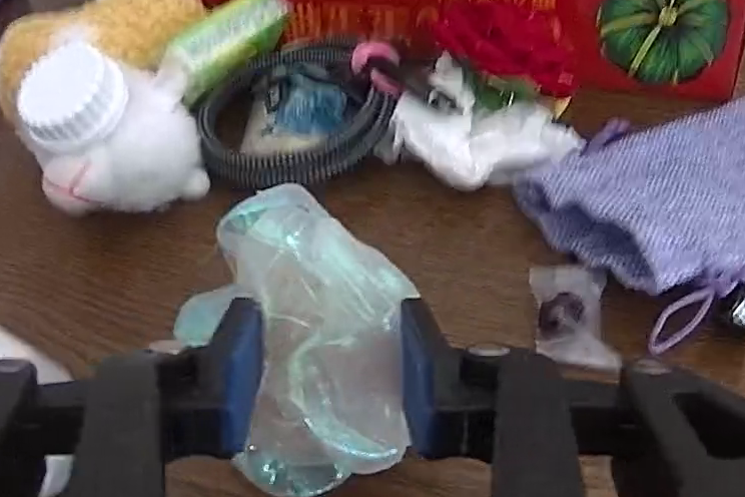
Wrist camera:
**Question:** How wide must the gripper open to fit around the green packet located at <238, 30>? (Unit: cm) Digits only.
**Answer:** 2.6

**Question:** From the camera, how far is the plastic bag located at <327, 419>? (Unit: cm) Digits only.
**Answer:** 12.7

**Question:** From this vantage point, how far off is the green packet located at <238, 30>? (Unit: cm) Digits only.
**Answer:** 30.9

